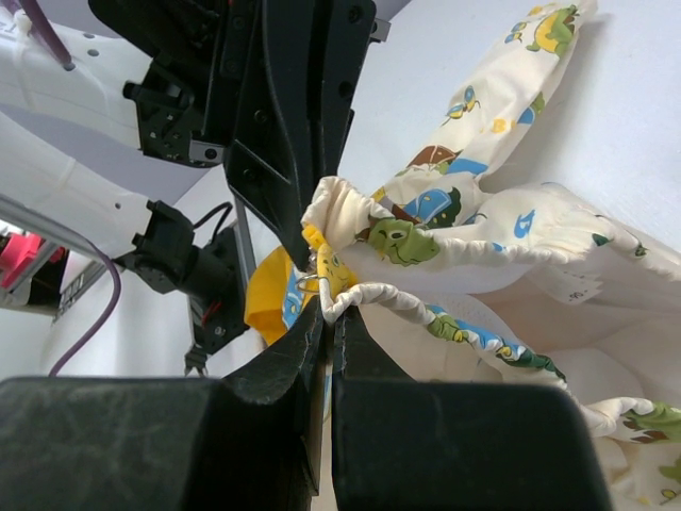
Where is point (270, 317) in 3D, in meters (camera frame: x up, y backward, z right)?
(-0.066, -0.430, -0.080)

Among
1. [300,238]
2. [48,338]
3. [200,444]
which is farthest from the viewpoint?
[48,338]

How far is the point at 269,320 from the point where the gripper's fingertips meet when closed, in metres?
0.30

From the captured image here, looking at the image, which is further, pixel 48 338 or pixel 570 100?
pixel 48 338

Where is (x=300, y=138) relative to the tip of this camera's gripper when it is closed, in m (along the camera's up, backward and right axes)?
(0.064, -0.017, -0.014)

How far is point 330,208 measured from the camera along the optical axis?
150 millimetres

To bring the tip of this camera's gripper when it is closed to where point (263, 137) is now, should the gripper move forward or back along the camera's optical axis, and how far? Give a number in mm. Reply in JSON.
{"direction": "forward", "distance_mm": 46}

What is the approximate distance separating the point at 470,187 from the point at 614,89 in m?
0.16

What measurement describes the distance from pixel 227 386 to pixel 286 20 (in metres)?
0.17

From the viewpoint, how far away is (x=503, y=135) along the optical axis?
0.35 m

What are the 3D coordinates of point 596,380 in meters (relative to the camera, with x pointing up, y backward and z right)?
(-0.081, -0.265, 0.158)

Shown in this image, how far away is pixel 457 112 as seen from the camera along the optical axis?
399mm

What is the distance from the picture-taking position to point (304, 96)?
170 millimetres

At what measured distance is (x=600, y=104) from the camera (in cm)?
35.9

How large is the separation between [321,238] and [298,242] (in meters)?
0.02

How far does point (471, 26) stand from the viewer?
0.52m

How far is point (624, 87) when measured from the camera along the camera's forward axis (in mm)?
353

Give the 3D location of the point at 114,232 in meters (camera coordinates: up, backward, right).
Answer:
(0.022, -0.440, -0.248)

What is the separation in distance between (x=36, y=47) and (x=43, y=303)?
1.40 meters

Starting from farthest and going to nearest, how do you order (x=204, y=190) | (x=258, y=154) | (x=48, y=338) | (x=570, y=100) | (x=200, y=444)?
(x=48, y=338), (x=204, y=190), (x=570, y=100), (x=258, y=154), (x=200, y=444)

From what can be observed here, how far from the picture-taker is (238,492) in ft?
0.14

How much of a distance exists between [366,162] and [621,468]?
39.8 cm

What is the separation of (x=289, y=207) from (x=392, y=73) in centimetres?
47.8

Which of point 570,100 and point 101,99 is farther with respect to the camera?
point 570,100

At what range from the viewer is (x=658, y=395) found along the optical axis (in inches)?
9.61

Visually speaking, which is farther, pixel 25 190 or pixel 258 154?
pixel 25 190

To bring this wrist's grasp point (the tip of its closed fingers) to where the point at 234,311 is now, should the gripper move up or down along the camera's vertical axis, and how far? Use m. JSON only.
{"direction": "down", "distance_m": 0.053}
